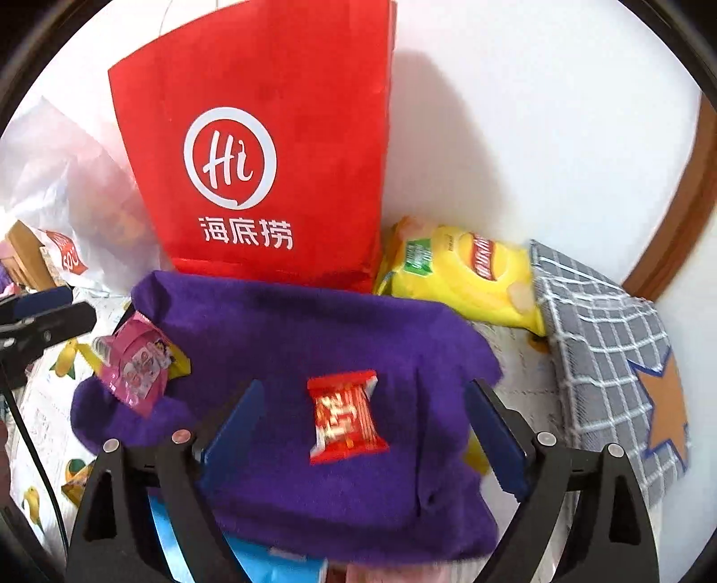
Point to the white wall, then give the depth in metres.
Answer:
[515, 133], 0.222 metres

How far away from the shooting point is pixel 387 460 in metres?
0.18

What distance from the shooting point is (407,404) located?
0.21 meters

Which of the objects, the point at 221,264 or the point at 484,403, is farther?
the point at 221,264

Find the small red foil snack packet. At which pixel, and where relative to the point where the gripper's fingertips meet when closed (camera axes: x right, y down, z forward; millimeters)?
[344,419], offset (-15, 44, 52)

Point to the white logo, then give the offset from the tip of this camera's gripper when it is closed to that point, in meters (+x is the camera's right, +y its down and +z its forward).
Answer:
(268,148), offset (-0.065, -0.140, 0.024)

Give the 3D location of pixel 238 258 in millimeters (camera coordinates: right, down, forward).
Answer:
(-118, -43, 237)

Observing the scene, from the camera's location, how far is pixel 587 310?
261 millimetres

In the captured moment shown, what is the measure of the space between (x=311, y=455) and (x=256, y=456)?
47 millimetres

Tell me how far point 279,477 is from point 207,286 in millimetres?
194

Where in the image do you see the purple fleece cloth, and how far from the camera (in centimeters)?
[291,331], 25.1 centimeters

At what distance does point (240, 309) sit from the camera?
0.849ft

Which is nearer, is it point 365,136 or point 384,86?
point 384,86

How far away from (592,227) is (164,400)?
552 mm

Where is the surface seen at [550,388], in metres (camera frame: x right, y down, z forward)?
(0.186, 0.084, 0.222)

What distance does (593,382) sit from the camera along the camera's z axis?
178 millimetres

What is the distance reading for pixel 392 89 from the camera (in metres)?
0.21

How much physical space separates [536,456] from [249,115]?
22.0cm

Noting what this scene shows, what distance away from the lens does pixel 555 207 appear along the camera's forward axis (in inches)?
10.82

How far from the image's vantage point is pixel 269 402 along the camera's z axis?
0.21 meters

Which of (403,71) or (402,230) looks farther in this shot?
(402,230)
